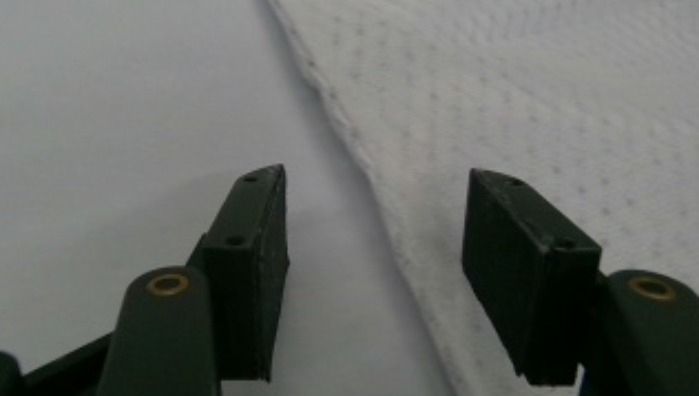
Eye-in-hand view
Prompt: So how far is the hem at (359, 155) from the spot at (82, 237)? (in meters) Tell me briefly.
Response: Roughly 0.068 m.

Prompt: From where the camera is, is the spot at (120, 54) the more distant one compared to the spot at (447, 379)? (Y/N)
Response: Y

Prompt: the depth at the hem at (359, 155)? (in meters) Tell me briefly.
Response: Close to 0.118 m.

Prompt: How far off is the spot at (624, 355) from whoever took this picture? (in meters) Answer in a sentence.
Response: I'd estimate 0.063 m.

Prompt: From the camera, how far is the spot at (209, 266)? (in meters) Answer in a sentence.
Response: It's about 0.070 m away.

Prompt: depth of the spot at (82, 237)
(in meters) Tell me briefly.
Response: Roughly 0.110 m from the viewpoint.

